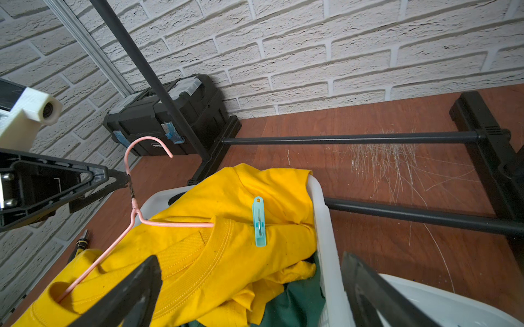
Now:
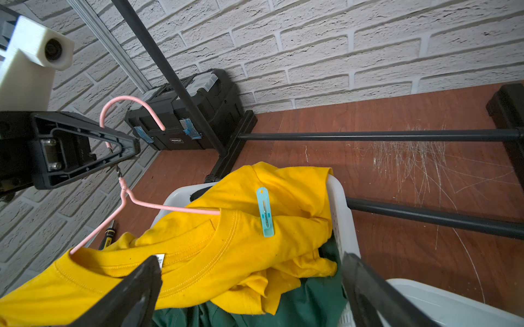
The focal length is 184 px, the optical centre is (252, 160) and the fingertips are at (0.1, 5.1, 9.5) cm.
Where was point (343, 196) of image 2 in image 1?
[322, 196]
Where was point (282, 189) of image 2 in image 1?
[266, 194]
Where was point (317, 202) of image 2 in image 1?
[302, 208]
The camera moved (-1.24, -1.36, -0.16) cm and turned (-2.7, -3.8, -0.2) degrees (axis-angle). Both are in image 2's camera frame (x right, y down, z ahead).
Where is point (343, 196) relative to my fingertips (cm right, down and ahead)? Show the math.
Match in image 1: (322, 196)
Lens distortion: small
Corrected for the turn = (322, 196) rotated by (2.7, 3.8, 0.2) degrees = (336, 188)
Shift in y = 188 - 196 = -8 px, too small to triangulate
Estimated depth ≈ 25.3 cm
Right of the camera ≈ 12.5 cm
Down from the camera ≈ 4.6 cm
Offset = (right, down, depth) - fingertips = (12.5, 4.6, 25.3) - (0.1, 5.1, 9.5) = (12.4, -0.5, 15.8) cm
Is that point where the fingertips would close? no
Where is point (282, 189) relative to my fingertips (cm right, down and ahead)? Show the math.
Match in image 1: (266, 194)
Lens distortion: small
Corrected for the turn = (266, 194) rotated by (2.7, 3.8, 0.2) degrees = (278, 185)
Shift in x = 278 - 282 = -4 px, too small to triangulate
Estimated depth ≈ 28.7 cm
Right of the camera ≈ 4.6 cm
Down from the camera ≈ 4.2 cm
Offset = (right, down, depth) - fingertips = (4.6, 4.2, 28.7) - (0.1, 5.1, 9.5) = (4.5, -0.9, 19.2) cm
Is that point where the fingertips would close? no
